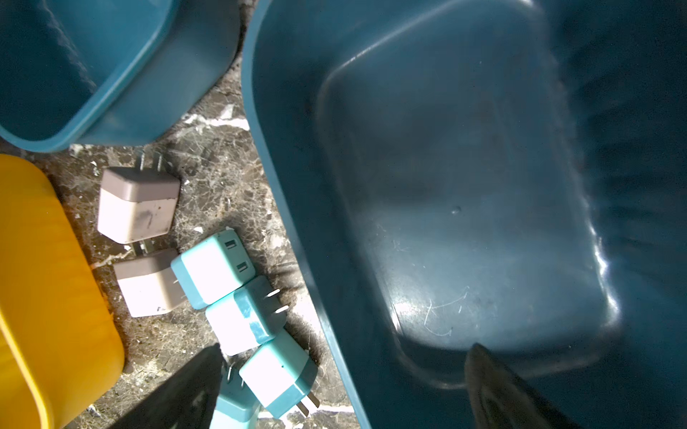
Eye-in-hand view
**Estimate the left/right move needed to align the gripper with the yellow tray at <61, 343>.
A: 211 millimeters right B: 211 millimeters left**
B

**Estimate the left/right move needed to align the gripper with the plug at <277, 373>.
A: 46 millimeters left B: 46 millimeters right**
A

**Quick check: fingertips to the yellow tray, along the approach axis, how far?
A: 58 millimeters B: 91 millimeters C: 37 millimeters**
A

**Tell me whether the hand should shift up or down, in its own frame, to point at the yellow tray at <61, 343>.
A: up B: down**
B

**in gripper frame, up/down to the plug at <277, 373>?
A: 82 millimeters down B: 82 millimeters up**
A

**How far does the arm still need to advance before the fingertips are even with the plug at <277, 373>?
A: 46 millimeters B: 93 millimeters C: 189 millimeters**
A

